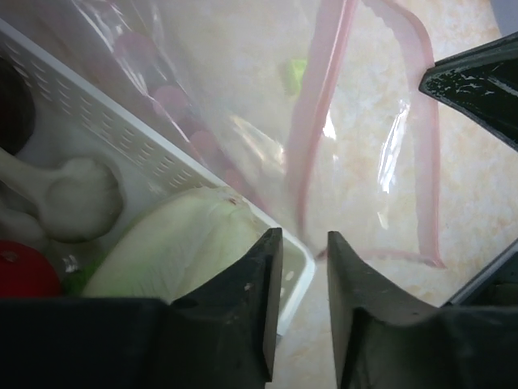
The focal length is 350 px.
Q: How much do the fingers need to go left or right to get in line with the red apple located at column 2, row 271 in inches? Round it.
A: 6 inches left.
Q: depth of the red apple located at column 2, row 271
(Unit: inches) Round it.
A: 7 inches.
